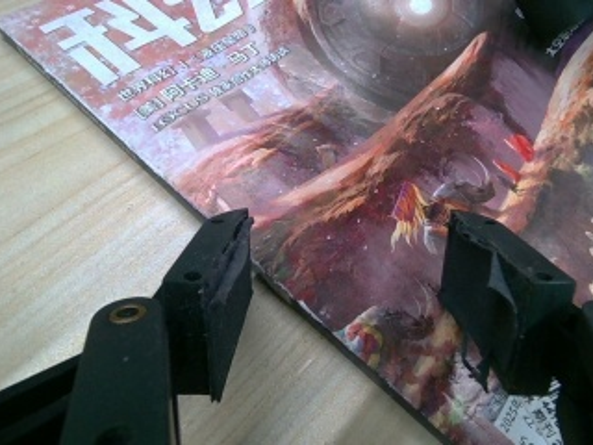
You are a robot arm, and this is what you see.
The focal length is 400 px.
Camera-wise, the point at [75, 258] or the point at [534, 345], which is closer? -> The point at [534, 345], I think.
Is the point at [12, 117] nearer the camera than the point at [497, 236], or is it the reverse? -> That's the point at [497, 236].
Estimate the distance between the camera and the point at [388, 154]. Answer in millimeters. -> Its depth is about 128 millimetres.
Does the point at [462, 114] lie beyond 290 millimetres of the camera? Write 1 for yes and 0 for no. -> 0
what is distance between the point at [12, 117] and the point at [532, 145]
Answer in millimeters. -> About 172 millimetres apart.
Would you say the point at [532, 145] lies more than 100 millimetres from where the camera is? Write 1 for yes and 0 for no. -> 1
Please determine how far apart the point at [388, 154] and the point at [497, 236] are. Answer in millimeters. -> roughly 56 millimetres
